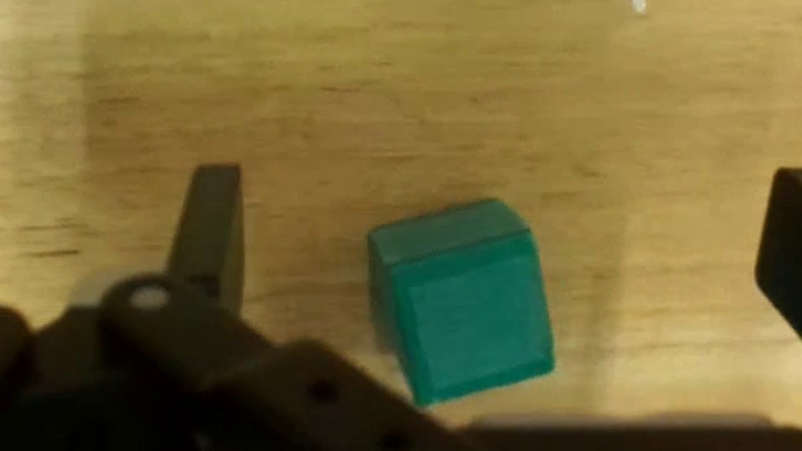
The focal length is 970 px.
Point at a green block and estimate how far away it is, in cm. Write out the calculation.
Pixel: (461, 318)
Edge pixels: (437, 214), (481, 390)
Size in the image = √((481 − 437)² + (390 − 214)²) = 181 px
Real size ≈ 4.0 cm
Distance = focal length × real size ÷ size in the image = 970 × 4.0 ÷ 181 = 21.4 cm
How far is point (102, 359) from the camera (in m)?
0.11
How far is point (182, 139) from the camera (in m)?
0.22
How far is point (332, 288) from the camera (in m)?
0.23
